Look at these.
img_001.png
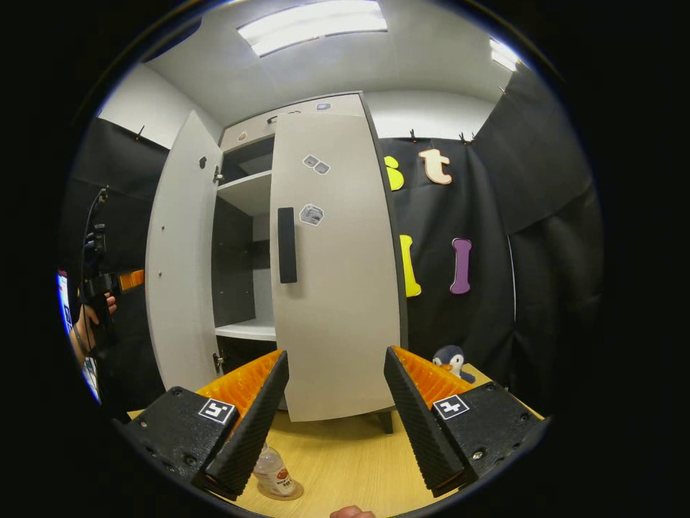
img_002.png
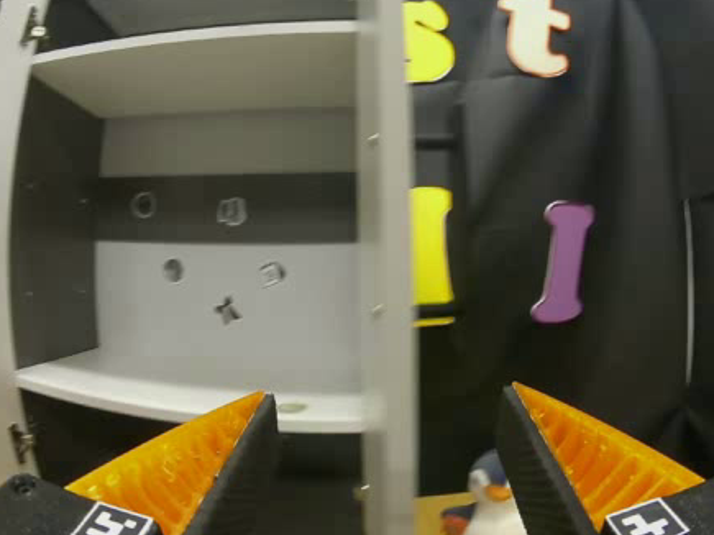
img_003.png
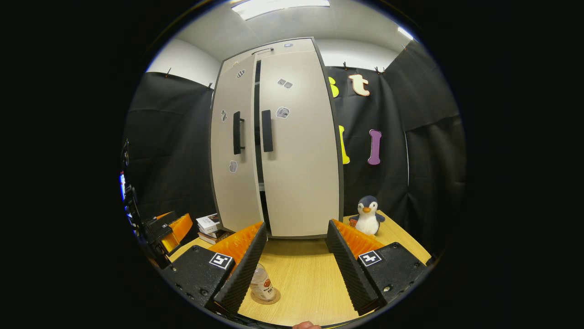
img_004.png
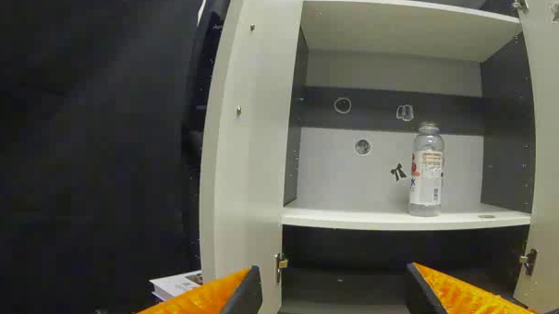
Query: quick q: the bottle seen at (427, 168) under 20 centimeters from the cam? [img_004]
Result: No.
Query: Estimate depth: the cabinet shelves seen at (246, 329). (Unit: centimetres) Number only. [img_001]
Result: 53.5
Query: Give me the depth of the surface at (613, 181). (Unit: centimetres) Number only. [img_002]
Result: 103.8
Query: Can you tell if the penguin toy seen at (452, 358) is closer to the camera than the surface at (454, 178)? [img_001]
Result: Yes.
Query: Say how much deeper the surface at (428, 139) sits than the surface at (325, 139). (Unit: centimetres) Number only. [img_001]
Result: 60.8
